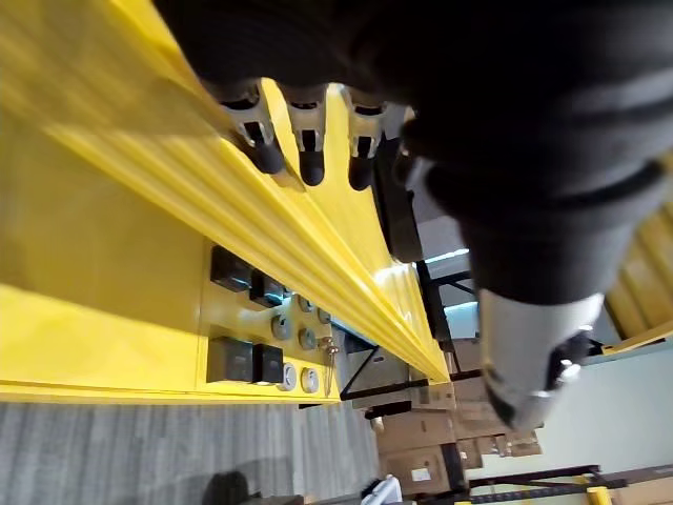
Using depth, how far is the spot at (142, 161) from the spot at (215, 468)?
=> Around 111.4 centimeters
Using depth, how far is the spot at (291, 177) from the spot at (545, 262)?
=> Around 13.8 centimeters
Using depth, how far is the spot at (564, 277) from the spot at (146, 475)?
=> Around 102.6 centimeters
More than 74 centimeters between the camera and the spot at (215, 468)?
=> Yep
Tell me how far into the scene the spot at (142, 161) sits, measured from the camera.
=> Around 12.5 centimeters
Could you estimate how far the spot at (564, 277) is from the camera?
=> Around 7.6 centimeters
What is the distance between the camera and the spot at (76, 77)?
=> Around 10.4 centimeters
